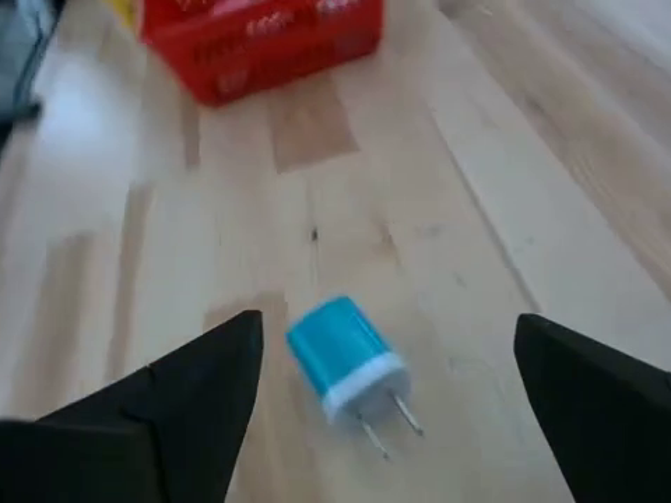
1. I want to know the distance between the gripper fingertips and the blue-and-white charger plug seen at (341, 355).
Looks like 39mm.
